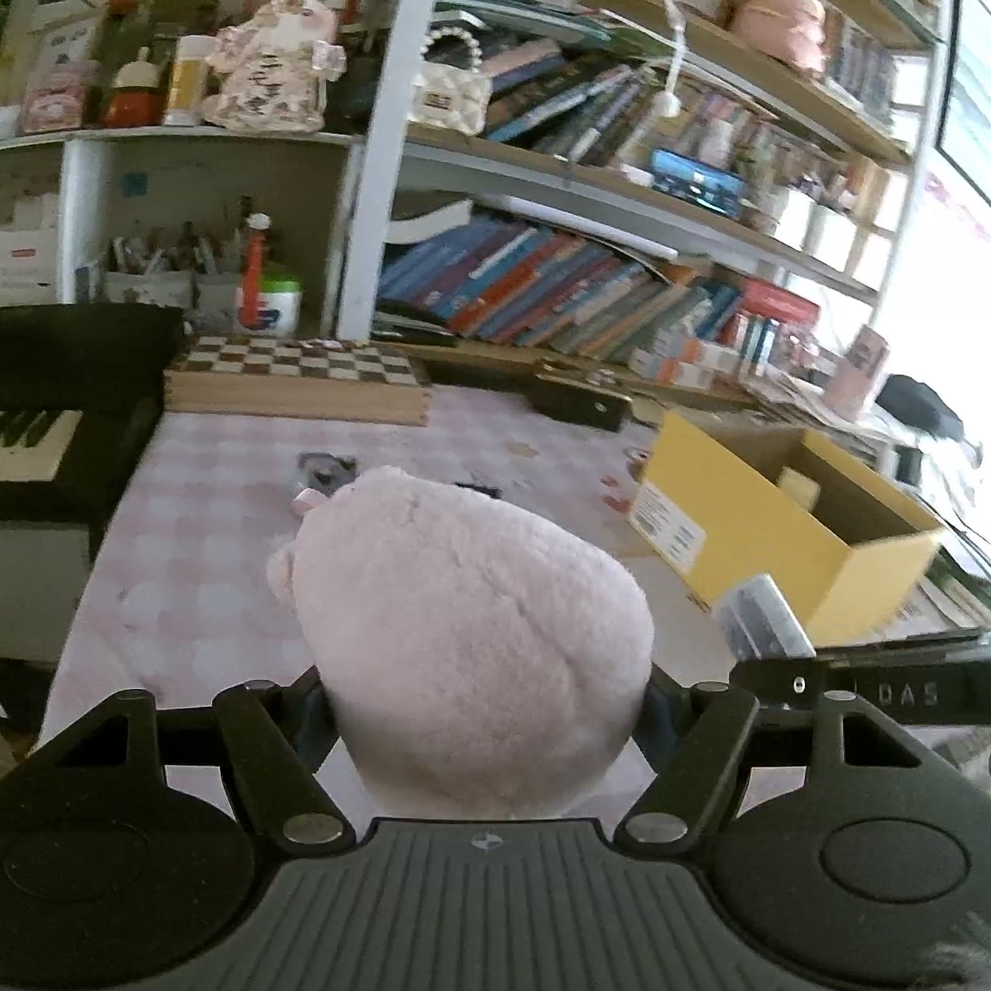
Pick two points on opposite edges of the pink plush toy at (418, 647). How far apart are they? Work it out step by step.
Actual size ~ 7.4 cm
Edge pixels: (293, 611), (639, 711)
Size in pixels = sqrt((639 - 293)**2 + (711 - 611)**2) = 360 px
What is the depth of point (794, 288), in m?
1.102
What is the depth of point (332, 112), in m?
0.577
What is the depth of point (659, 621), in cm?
42.0
